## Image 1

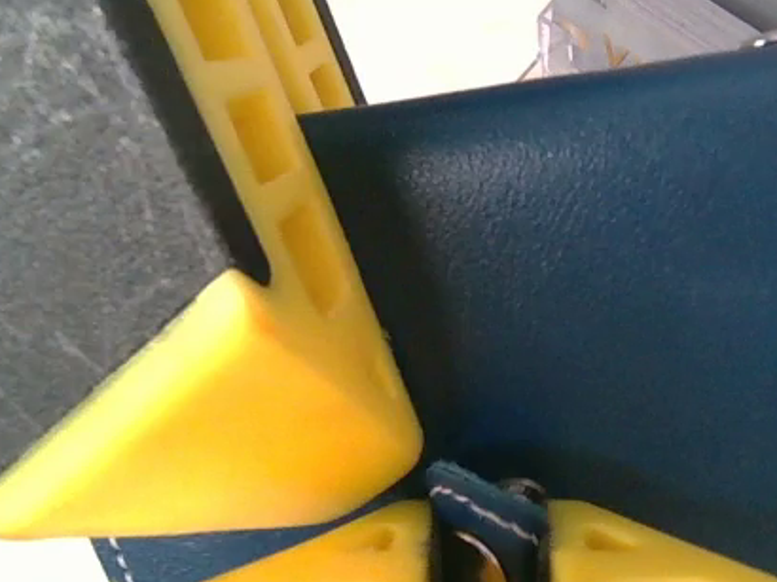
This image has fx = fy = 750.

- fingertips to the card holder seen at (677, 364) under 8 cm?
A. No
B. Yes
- B.
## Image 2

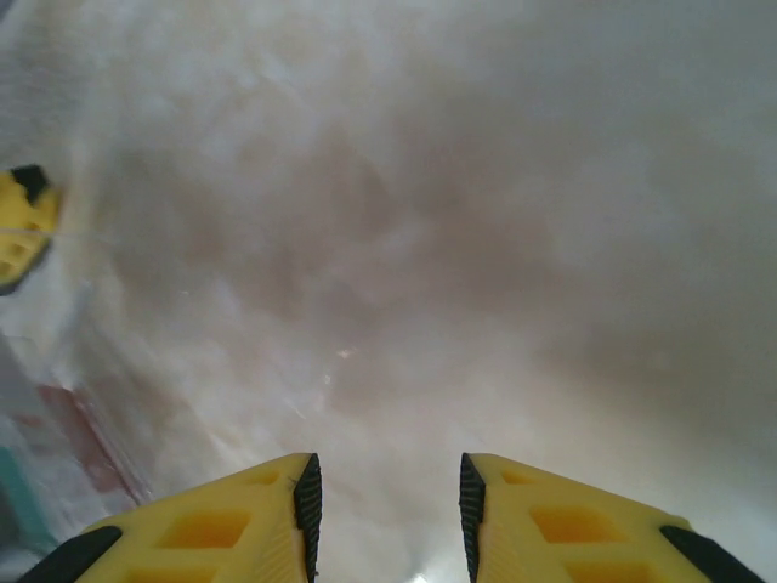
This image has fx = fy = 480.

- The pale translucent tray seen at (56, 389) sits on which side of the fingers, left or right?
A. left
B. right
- A.
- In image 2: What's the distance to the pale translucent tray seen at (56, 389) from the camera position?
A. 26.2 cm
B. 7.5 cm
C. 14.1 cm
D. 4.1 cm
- A.
